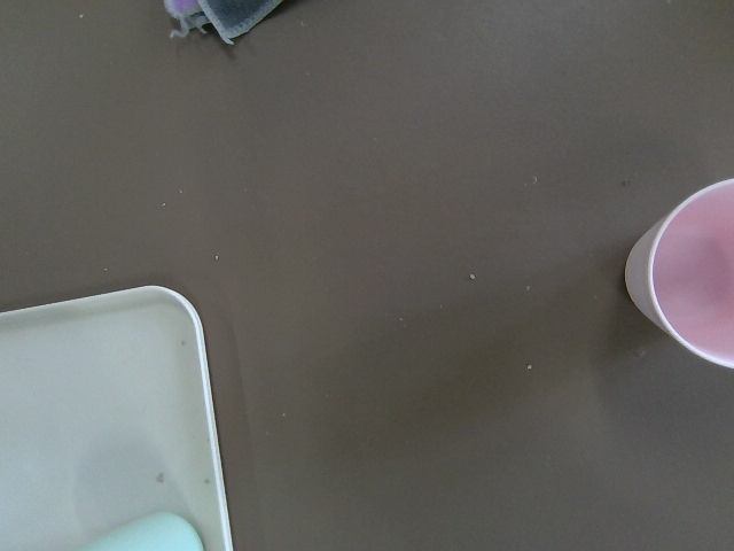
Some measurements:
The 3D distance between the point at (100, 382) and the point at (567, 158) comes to 33 centimetres.
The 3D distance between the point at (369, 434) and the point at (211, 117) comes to 23 centimetres.
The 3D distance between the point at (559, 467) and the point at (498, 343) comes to 8 centimetres.
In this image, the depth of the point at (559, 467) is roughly 30 centimetres.
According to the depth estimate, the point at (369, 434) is 32 centimetres from the camera.
